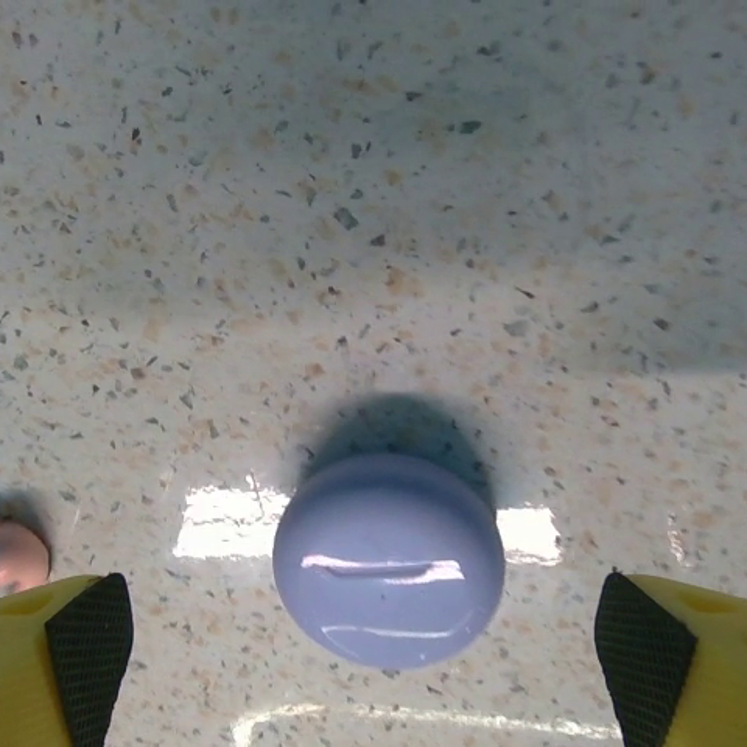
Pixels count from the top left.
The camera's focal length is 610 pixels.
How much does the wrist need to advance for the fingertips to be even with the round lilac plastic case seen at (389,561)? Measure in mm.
24 mm
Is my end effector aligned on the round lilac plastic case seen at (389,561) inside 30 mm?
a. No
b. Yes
b. Yes
